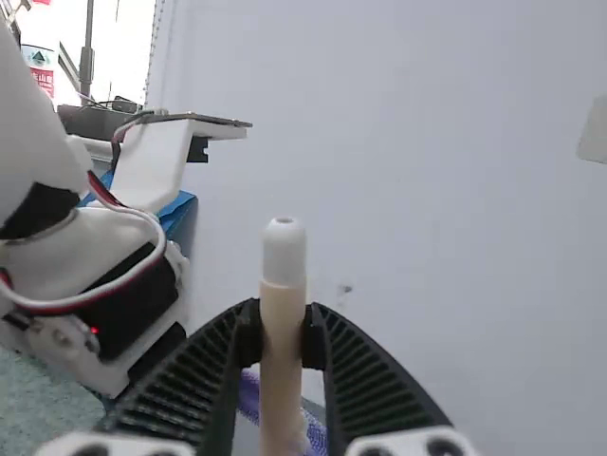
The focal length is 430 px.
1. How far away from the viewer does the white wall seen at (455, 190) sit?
Close to 44.8 centimetres.
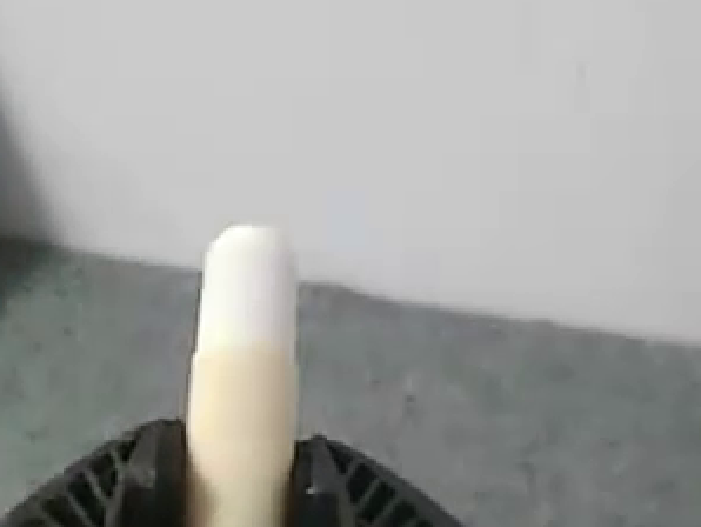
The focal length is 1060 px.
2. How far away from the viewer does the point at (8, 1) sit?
Close to 50.1 centimetres.
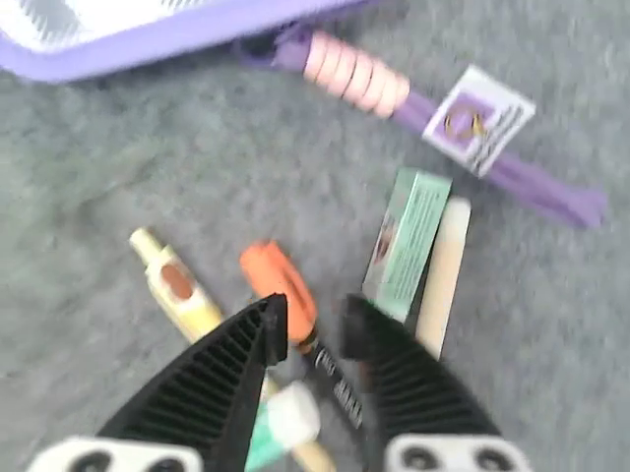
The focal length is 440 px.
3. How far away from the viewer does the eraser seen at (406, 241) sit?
Close to 18.5 centimetres.
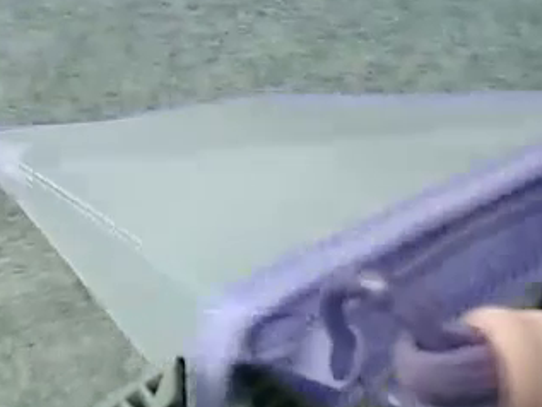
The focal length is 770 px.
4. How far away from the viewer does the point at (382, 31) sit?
Close to 38.1 centimetres.
